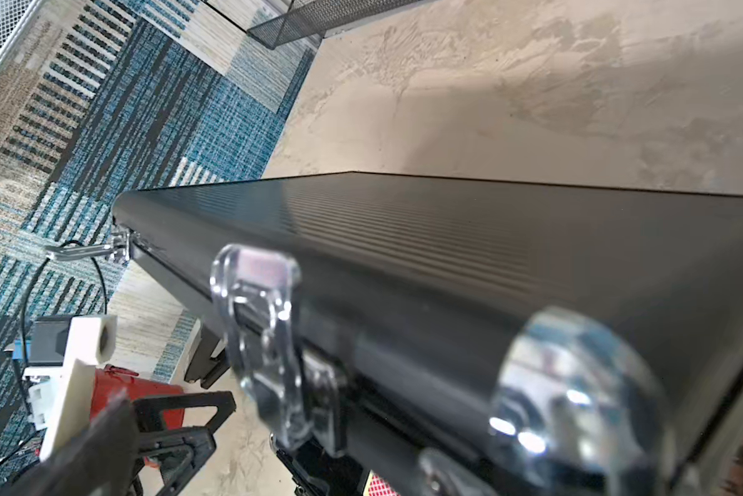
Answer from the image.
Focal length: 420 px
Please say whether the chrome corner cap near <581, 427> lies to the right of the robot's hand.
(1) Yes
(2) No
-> (1) Yes
